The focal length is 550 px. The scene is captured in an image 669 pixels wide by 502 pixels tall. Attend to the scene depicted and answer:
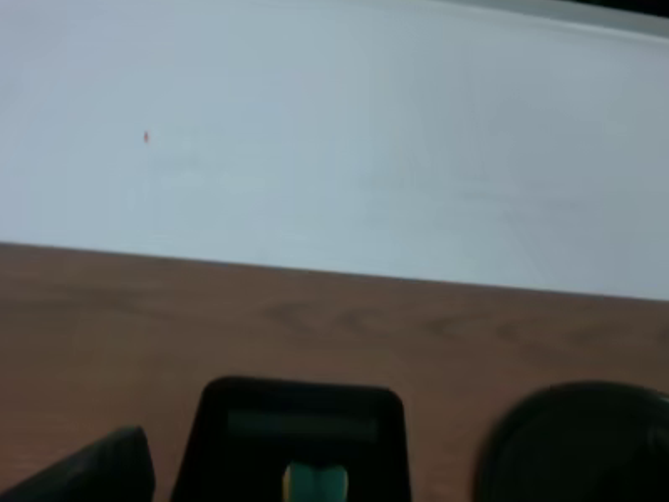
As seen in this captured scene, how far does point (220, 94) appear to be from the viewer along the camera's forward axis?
638mm

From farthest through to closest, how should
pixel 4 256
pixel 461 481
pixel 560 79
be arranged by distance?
pixel 4 256, pixel 560 79, pixel 461 481

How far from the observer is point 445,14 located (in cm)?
58.3

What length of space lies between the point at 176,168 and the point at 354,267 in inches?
10.28

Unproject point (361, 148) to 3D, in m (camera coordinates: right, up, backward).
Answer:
(0.035, 0.124, -0.668)

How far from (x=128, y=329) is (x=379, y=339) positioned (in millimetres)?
282

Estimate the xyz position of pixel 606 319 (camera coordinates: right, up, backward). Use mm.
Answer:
(379, -96, -720)

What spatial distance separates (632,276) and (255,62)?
60.0cm

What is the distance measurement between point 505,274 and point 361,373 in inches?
11.53

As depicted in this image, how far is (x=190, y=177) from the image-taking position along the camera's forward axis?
0.694m

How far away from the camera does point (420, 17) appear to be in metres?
0.586

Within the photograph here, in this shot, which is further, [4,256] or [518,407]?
[4,256]

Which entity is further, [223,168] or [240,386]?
[223,168]

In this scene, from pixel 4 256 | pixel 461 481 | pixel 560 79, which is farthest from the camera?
pixel 4 256

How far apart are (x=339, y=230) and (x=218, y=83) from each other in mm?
233

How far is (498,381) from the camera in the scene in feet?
1.971

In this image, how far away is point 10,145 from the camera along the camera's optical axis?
676 millimetres

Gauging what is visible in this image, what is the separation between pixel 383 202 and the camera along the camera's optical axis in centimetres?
70.6

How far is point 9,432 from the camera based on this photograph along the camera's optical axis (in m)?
0.500

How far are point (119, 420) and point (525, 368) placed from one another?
0.436 meters

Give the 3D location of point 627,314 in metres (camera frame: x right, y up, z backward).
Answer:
(0.419, -0.091, -0.732)

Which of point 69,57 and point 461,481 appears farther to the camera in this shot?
point 69,57

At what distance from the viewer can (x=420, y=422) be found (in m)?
0.542
